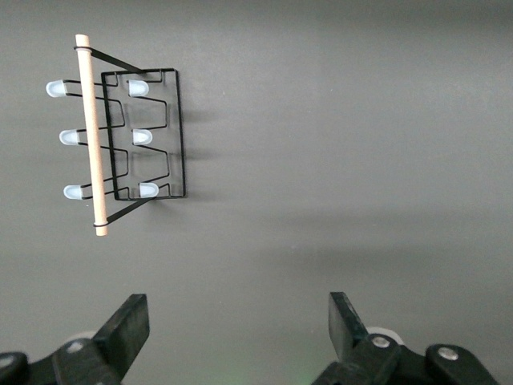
Fingertips to the wooden rod: how far (inches)?
Answer:
11.7 inches
